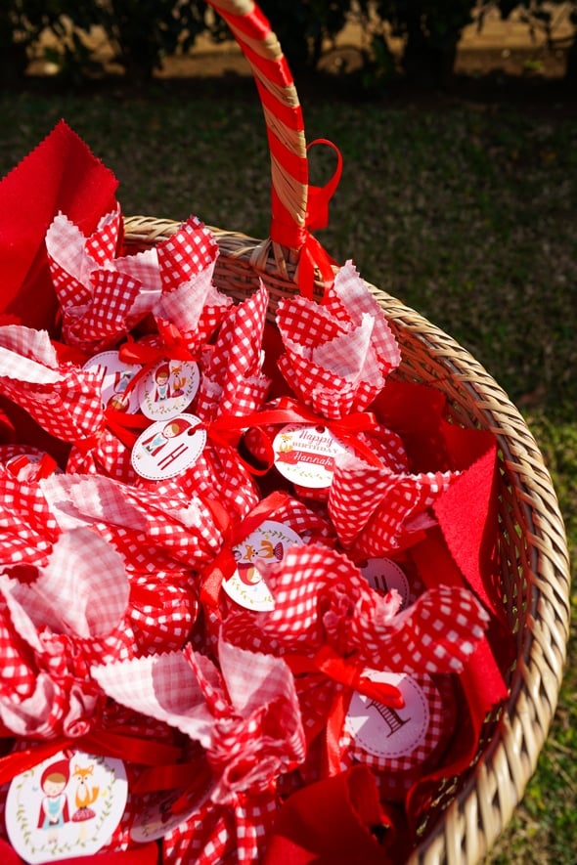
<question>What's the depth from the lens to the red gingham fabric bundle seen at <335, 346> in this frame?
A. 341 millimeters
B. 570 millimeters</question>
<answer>B</answer>
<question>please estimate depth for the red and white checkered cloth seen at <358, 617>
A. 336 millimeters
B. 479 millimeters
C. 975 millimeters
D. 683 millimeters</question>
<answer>B</answer>
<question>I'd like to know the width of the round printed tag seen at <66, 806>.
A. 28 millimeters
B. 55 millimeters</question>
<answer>B</answer>
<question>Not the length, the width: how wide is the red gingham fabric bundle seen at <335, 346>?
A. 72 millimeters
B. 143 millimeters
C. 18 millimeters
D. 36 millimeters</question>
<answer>A</answer>
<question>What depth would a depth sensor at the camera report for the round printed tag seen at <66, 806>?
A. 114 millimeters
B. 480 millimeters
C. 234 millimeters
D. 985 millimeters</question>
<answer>B</answer>
